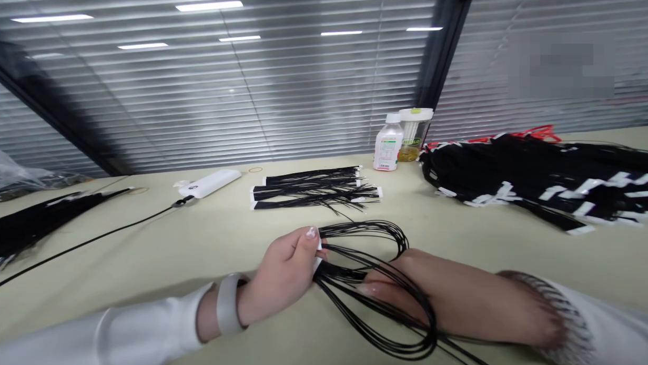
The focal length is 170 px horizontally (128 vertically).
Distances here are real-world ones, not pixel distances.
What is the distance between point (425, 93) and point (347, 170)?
0.39 metres

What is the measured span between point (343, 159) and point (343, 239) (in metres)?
0.41

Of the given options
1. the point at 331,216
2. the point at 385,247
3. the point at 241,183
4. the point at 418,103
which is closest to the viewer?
the point at 385,247

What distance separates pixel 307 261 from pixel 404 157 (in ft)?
1.62

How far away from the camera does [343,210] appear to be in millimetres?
332

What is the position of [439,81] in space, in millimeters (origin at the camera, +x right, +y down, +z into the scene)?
(318, -372, 488)

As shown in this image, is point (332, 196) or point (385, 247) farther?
point (332, 196)

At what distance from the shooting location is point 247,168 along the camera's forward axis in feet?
1.89

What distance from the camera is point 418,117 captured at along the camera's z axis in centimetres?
43.4

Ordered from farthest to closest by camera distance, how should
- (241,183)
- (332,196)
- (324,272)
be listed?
(241,183)
(332,196)
(324,272)

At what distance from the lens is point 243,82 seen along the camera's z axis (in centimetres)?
46.2

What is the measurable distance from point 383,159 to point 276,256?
39.2 centimetres

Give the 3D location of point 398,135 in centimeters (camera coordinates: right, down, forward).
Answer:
(17.5, -14.8, 41.2)

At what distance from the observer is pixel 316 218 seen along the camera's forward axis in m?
0.32

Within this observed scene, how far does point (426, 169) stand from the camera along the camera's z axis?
1.500 feet

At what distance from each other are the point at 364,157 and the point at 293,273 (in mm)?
530

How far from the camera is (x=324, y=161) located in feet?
1.99

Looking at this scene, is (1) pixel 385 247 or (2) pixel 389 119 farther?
(2) pixel 389 119

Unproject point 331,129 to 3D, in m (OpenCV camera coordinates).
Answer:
(0.026, -0.260, 0.634)

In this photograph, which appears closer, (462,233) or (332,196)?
(462,233)

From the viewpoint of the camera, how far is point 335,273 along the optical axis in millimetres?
189

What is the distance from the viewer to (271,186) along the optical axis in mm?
432

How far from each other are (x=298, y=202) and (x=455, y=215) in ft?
0.93
